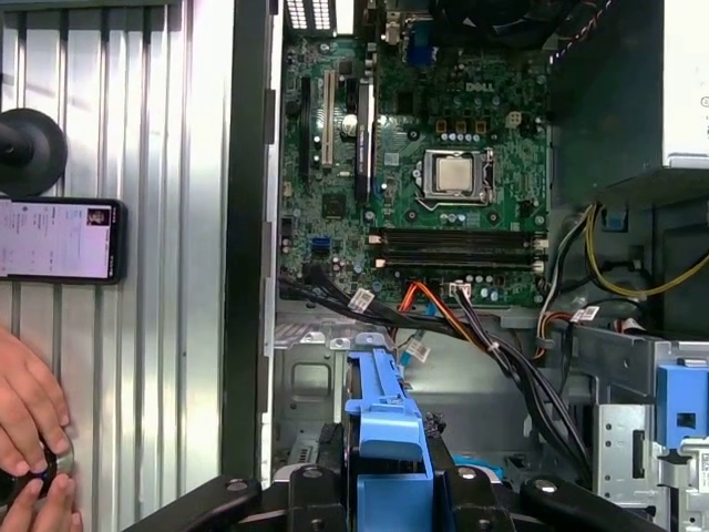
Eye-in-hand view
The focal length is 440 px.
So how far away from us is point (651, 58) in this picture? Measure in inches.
It's 10.8 in away.

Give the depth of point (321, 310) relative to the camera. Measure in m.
Approximately 0.405 m.

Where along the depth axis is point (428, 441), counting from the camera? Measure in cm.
Maybe 13.2 cm.

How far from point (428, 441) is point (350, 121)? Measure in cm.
Estimated: 32.3 cm.

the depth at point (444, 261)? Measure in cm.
I'd estimate 38.8 cm.

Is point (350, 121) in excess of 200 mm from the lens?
yes

